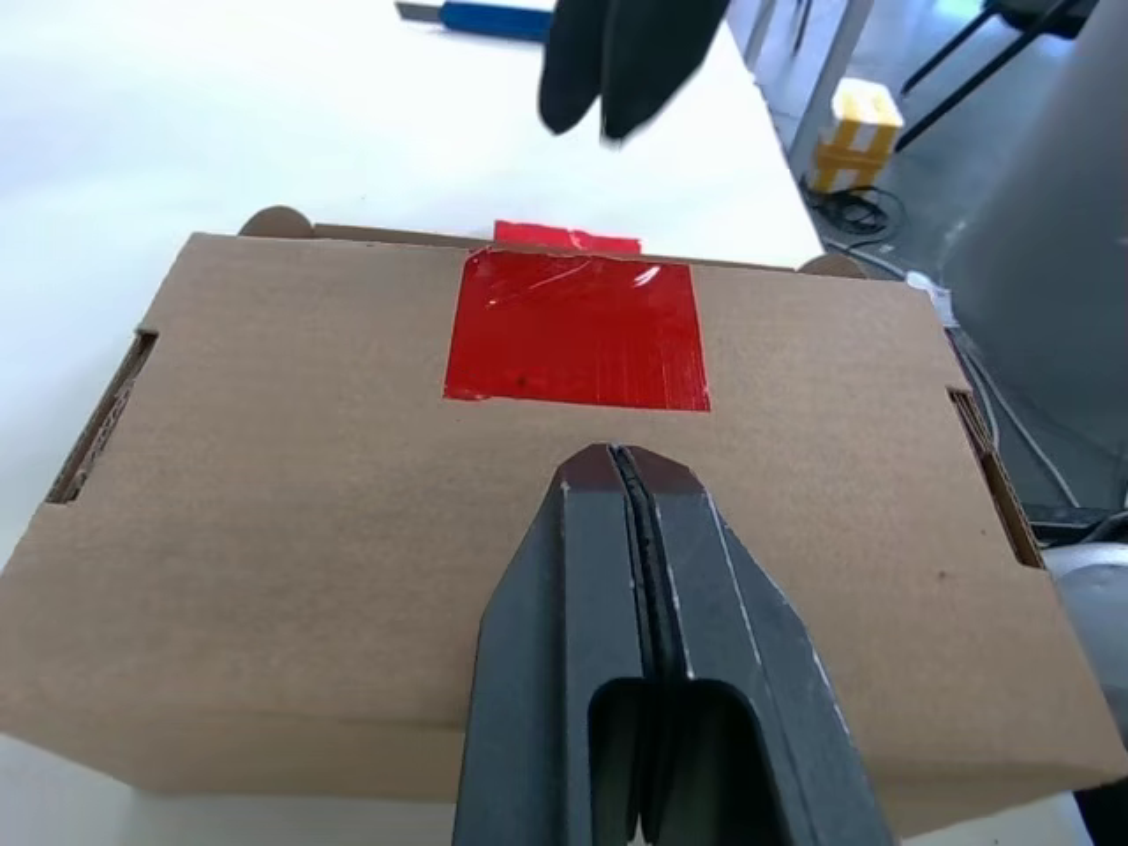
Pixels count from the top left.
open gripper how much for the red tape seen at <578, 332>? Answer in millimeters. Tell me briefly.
Measured across, the red tape seen at <578, 332> comes to 45 mm.
